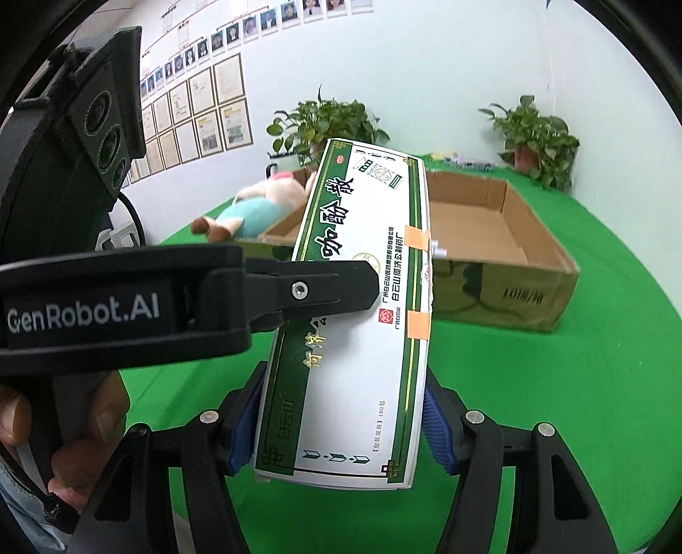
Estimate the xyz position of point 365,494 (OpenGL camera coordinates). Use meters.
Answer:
(0.015, -0.128, -0.133)

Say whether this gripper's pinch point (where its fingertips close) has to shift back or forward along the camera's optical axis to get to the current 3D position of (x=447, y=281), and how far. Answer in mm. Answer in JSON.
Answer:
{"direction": "forward", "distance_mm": 93}

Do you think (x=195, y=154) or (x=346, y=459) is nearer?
(x=346, y=459)

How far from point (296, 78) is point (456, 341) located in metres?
1.470

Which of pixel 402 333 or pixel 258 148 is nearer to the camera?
pixel 402 333

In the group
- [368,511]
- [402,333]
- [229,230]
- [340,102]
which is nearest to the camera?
[402,333]

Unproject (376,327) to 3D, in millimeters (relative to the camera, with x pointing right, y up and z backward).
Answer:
(14, -12, -100)

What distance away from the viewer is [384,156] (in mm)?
136

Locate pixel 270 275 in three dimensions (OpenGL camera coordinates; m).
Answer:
(-0.019, 0.006, -0.070)

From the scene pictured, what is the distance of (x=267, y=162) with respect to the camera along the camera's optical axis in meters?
1.384

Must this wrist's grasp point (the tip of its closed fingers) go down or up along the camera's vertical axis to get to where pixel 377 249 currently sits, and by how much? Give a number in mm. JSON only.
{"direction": "up", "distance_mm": 57}

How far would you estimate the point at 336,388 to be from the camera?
0.294 ft

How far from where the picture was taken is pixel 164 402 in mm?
191

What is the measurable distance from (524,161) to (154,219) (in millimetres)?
2906

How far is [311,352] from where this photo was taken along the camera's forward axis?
0.093 m

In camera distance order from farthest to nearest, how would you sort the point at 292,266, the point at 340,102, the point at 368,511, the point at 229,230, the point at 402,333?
the point at 340,102 > the point at 229,230 > the point at 368,511 > the point at 402,333 > the point at 292,266

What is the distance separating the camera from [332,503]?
0.424ft

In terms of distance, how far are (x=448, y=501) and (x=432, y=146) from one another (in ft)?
4.357

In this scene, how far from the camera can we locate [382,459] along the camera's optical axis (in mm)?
83

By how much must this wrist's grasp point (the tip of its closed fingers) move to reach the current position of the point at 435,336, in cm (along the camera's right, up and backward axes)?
(8.9, -0.2, -10.8)

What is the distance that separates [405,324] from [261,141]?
160.0 cm

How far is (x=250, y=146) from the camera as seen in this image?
134.9cm

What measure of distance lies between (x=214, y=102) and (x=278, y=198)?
161.5 cm

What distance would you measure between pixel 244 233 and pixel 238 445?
0.255 metres

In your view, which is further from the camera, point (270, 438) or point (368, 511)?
point (368, 511)

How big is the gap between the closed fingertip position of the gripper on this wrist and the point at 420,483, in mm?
101

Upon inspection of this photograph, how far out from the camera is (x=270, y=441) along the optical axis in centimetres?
8.0
